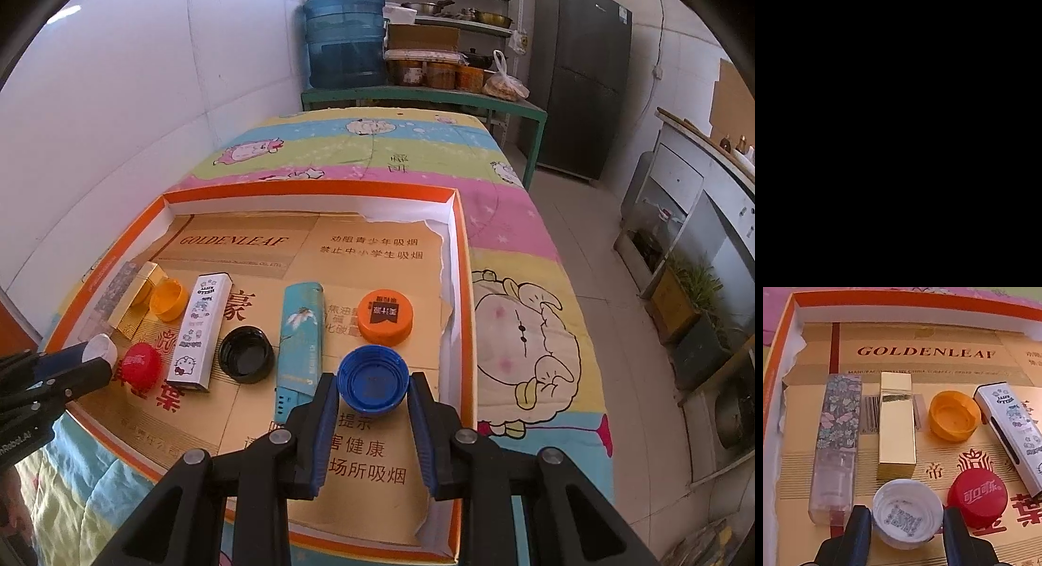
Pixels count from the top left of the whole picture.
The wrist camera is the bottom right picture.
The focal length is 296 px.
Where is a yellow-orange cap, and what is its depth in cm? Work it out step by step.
Location: (954, 422)
Edges: (929, 408), (979, 425)
Apparent size = √((979 − 929)² + (425 − 408)²) = 53 px
True size ≈ 3.1 cm
Distance = focal length × true size ÷ apparent size = 296 × 3.1 ÷ 53 = 17.3 cm
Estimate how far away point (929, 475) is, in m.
0.154
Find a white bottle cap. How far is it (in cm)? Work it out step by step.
Location: (908, 522)
Edges: (907, 479), (907, 549)
Apparent size = 549 − 479 = 70 px
True size ≈ 3.0 cm
Distance = focal length × true size ÷ apparent size = 296 × 3.0 ÷ 70 = 12.7 cm
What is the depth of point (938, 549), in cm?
13.2
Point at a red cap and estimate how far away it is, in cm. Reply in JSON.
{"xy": [978, 496], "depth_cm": 13.8}
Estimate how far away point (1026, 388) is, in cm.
20.9
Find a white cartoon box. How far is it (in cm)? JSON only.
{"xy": [1020, 438], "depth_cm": 16.3}
